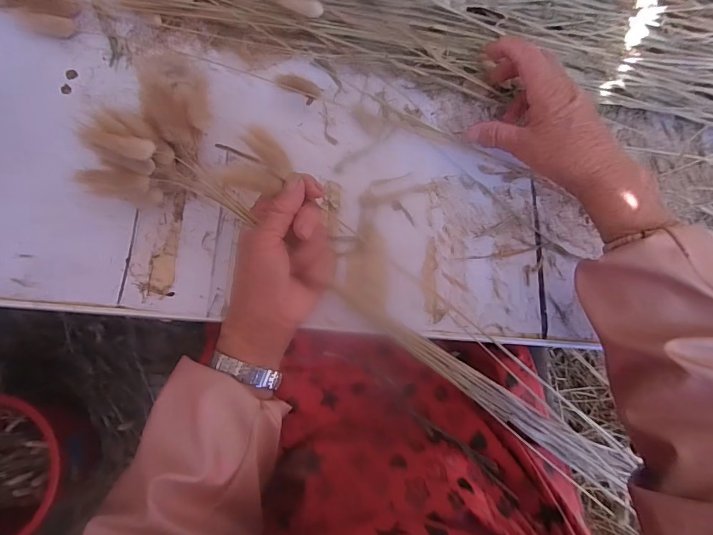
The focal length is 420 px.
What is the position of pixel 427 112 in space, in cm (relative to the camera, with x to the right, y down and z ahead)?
(7.1, -15.5, 42.2)

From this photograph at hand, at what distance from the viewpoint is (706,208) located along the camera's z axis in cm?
43.5

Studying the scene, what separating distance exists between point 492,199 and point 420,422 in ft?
0.745

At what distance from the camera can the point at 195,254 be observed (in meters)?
0.360

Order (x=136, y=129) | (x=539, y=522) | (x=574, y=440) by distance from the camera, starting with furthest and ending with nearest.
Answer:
1. (x=574, y=440)
2. (x=539, y=522)
3. (x=136, y=129)

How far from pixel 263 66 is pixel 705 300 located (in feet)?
1.331

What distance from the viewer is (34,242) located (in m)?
0.354

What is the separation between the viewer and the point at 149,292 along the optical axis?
1.146 ft

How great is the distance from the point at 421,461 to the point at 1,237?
0.404 m

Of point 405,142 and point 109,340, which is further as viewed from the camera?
point 109,340

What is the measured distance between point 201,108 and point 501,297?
1.001 feet

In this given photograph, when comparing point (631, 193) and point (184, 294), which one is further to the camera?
point (184, 294)

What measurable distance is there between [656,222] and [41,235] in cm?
48.9

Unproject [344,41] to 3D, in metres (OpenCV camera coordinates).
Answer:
(-0.012, -0.218, 0.401)

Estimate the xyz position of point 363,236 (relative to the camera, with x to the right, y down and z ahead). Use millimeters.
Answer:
(6, -29, 385)

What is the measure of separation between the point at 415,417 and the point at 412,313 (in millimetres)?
106

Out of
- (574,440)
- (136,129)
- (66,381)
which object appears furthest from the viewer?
(66,381)

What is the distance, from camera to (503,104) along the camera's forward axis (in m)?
0.414

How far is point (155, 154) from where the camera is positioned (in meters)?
0.299

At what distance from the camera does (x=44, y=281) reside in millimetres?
346

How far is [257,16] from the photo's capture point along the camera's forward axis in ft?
1.291

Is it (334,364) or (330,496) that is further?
(334,364)

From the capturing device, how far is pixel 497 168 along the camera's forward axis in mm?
419
